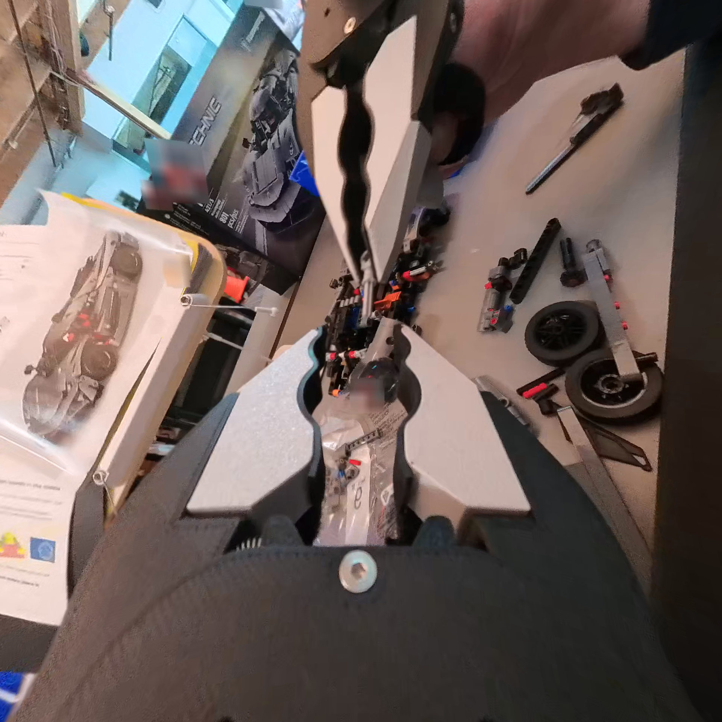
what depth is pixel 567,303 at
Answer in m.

0.199 m

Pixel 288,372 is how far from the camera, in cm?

10.2 cm

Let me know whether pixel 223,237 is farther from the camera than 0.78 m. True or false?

false

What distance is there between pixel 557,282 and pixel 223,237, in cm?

49.1 cm

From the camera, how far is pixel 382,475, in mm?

269 mm

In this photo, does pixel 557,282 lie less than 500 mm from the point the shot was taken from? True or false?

true

